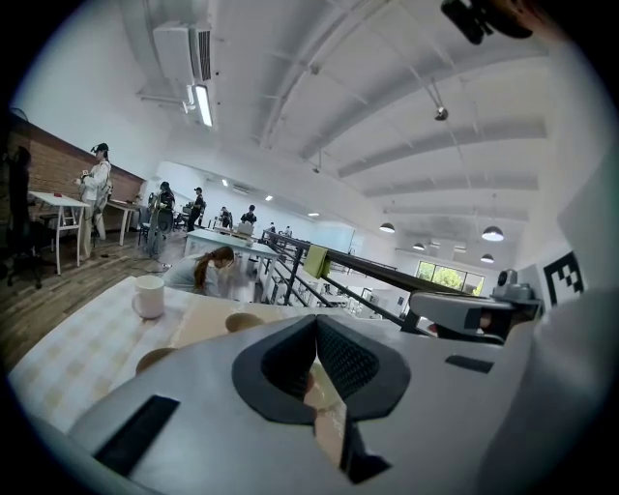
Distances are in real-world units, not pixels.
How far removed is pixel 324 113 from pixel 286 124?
96.5 cm

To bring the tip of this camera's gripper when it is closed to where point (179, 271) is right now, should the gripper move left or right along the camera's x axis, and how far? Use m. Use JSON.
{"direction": "left", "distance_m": 1.120}

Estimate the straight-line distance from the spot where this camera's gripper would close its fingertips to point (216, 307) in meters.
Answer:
0.480

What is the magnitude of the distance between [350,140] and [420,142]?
1586 millimetres

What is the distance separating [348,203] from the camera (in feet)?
16.988

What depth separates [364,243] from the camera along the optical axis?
5.792m

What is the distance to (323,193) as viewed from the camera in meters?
4.734

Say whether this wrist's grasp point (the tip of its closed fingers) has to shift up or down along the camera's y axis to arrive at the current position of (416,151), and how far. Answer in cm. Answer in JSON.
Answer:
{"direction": "up", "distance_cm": 210.2}

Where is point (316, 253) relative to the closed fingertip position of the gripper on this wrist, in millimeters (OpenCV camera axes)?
(28, 23, 1218)

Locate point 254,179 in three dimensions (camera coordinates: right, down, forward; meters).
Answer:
(-1.639, -1.874, 3.763)

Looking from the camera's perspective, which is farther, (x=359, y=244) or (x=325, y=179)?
(x=359, y=244)

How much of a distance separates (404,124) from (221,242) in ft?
11.987

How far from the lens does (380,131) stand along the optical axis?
2430 millimetres

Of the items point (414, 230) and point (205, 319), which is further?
point (414, 230)

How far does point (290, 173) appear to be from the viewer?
4.167 meters

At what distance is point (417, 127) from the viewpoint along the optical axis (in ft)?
6.419

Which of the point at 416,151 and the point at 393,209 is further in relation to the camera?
the point at 393,209

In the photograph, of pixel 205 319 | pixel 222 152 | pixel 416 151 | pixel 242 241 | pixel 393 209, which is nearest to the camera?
pixel 205 319

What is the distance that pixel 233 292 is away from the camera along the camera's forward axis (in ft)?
6.396

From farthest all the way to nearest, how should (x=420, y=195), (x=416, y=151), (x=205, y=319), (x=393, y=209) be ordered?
(x=393, y=209) > (x=420, y=195) > (x=416, y=151) > (x=205, y=319)

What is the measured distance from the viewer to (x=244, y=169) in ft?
11.760

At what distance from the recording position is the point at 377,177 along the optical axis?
4159 millimetres

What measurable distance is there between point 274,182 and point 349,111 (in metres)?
2.704

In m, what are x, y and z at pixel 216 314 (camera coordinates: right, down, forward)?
(-0.303, 0.218, 0.383)

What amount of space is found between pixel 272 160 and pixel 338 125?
7.138 feet

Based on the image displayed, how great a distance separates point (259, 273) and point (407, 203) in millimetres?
5356

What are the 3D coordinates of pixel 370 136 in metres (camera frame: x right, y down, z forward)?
(1.295, -2.432, 2.691)
